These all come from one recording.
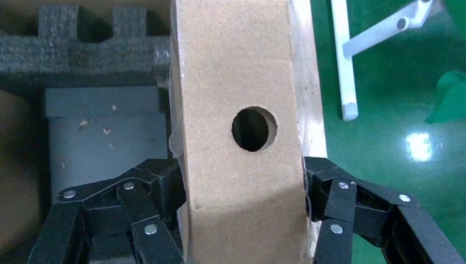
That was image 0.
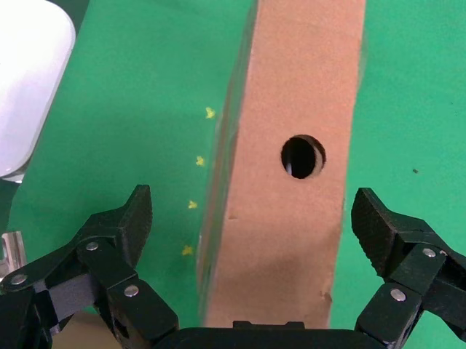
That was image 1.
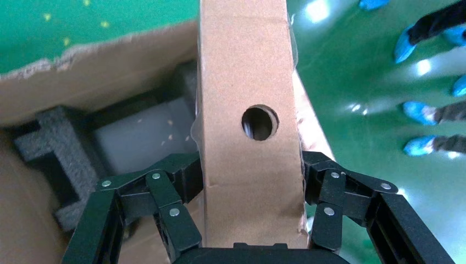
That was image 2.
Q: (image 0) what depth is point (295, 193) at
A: It's 125 mm away.
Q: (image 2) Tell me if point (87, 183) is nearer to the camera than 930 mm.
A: Yep
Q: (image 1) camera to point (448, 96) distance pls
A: Depth: 405 mm.
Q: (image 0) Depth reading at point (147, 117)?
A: Close to 452 mm.
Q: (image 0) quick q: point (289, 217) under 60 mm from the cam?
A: Nope
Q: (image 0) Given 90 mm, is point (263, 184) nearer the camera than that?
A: Nope
